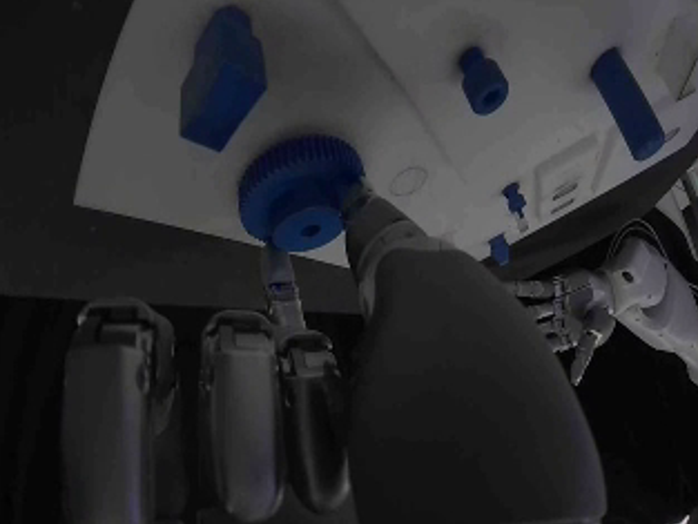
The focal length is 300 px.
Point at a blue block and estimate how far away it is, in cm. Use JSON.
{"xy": [226, 74], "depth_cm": 5.5}
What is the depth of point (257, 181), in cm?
11.2
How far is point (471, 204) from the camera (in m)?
0.213
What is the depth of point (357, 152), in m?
0.131
